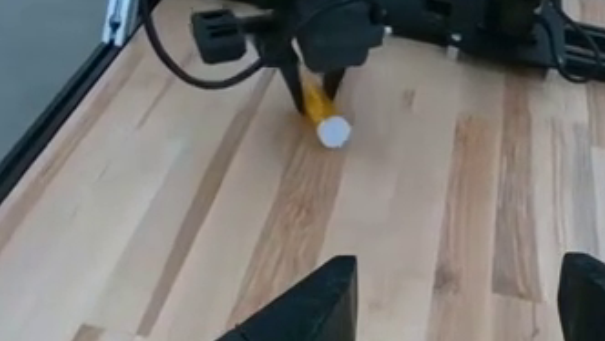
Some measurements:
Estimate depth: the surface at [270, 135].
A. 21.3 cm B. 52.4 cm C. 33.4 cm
B
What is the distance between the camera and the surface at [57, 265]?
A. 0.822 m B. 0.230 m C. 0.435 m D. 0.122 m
C
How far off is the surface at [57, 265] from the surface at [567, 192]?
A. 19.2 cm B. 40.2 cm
B
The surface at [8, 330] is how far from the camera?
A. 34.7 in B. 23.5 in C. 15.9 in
C
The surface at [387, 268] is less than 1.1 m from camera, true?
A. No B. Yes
B
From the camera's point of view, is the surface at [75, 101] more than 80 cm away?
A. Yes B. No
B
